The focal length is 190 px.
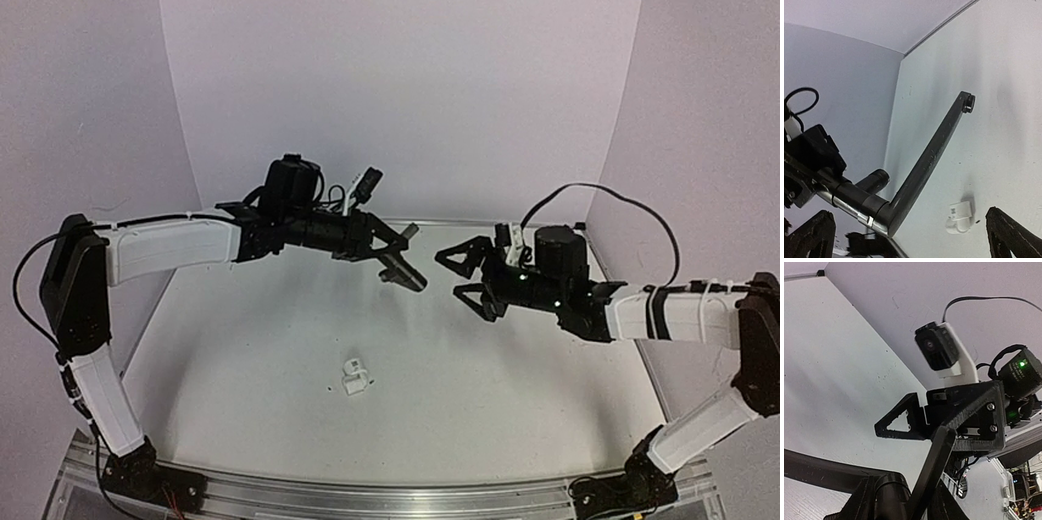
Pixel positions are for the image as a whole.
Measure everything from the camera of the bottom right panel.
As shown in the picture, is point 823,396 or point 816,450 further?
point 823,396

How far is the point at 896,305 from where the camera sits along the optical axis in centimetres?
59.2

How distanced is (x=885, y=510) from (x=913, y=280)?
61.3cm

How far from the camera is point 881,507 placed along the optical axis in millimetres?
83

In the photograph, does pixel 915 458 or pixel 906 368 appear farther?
pixel 906 368

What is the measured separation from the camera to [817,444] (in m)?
0.308

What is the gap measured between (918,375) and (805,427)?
0.464m

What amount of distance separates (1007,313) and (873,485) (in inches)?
23.50

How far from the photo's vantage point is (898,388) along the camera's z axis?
56.9cm

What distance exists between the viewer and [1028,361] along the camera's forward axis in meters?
0.218

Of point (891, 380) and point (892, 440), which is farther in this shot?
point (891, 380)

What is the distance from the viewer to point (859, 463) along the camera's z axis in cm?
35.6

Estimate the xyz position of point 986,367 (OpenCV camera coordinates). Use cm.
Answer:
(25.3, -7.8, 62.1)

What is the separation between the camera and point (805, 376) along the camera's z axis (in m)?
0.349

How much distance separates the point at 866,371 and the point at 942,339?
33.7 centimetres

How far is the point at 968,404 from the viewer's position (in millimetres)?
155

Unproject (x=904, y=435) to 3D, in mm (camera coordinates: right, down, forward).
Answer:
(-10, 56, 233)
